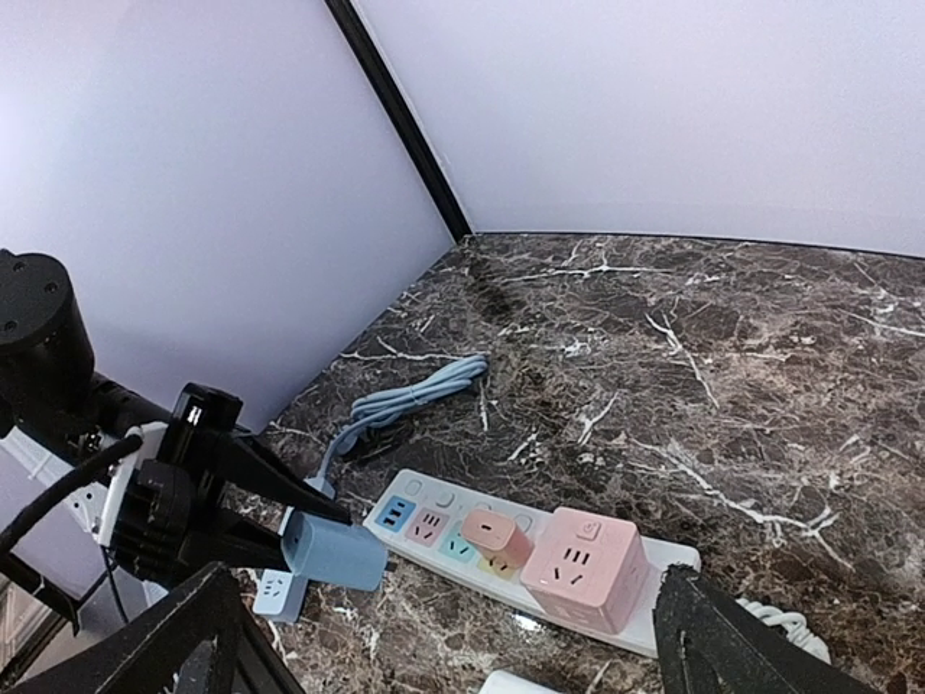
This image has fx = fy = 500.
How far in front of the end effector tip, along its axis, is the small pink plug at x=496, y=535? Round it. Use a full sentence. Moving straight along its axis, the tool tip reaches the level of the small pink plug at x=496, y=535 after 18 centimeters.
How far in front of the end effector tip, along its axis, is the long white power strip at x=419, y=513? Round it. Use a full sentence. Moving straight along its axis, the tool tip reaches the level of the long white power strip at x=419, y=513 after 27 centimeters.
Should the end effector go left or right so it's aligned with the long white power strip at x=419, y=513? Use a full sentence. Relative to the gripper, the long white power strip at x=419, y=513 is on the left.
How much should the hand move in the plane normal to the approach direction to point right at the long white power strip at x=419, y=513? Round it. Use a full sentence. The gripper should go 3 centimeters to the left and 24 centimeters down.
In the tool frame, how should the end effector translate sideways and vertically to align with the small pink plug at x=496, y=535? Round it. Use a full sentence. It's 3 centimeters to the right and 18 centimeters down in the gripper's frame.
